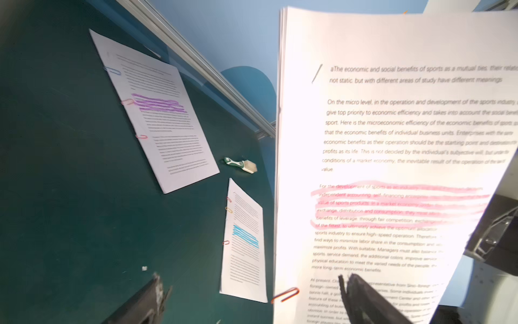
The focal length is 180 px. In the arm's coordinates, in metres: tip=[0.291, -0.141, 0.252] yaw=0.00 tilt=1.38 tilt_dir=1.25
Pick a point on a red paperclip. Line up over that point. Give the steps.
Red paperclip: at (294, 288)
Spot straight below the gripper: (59, 314)
Gap right in the picture ≈ 0.095 m
Gap up in the picture ≈ 0.015 m
Picture right, in the arm's axes = (cos(yaw), sin(yaw)) = (cos(0.00), sin(0.00)) = (1.000, 0.000)
Picture up, in the arm's axes = (-sin(yaw), cos(yaw)) = (0.000, 1.000)
Move = gap right · picture right + gap up · picture up = 0.095 · (1.000, 0.000) + 0.015 · (0.000, 1.000) = (0.095, 0.015) m
Target = tip + move = (0.291, -0.141) + (0.095, 0.015) = (0.386, -0.126) m
Distance to move = √(0.095² + 0.015²) = 0.096 m
Already lined up (within 0.02 m)? 0.096 ≥ 0.02, so no
